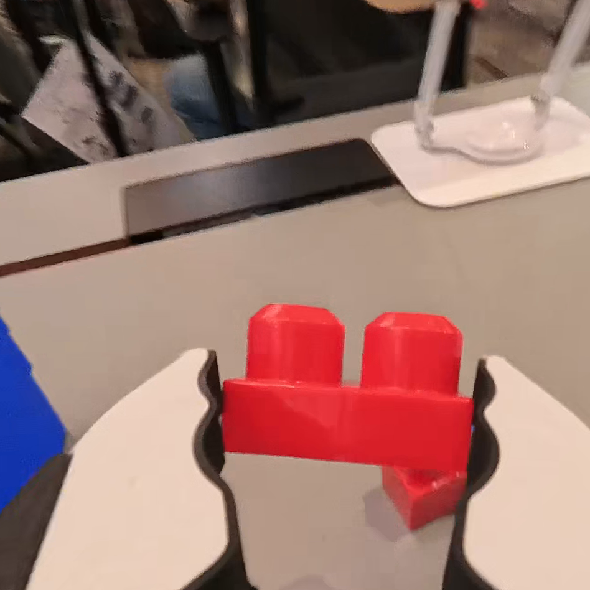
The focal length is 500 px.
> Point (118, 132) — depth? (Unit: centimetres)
Around 119.2 cm.
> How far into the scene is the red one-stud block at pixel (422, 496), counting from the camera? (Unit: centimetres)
20.9 cm, roughly.
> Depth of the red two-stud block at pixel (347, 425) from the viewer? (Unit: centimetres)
It's about 12.1 cm away.
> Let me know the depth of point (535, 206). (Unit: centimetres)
It's roughly 43.9 cm from the lens.
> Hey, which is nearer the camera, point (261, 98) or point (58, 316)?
Looks like point (58, 316).
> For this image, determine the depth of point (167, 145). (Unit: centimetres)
It's 184.6 cm away.
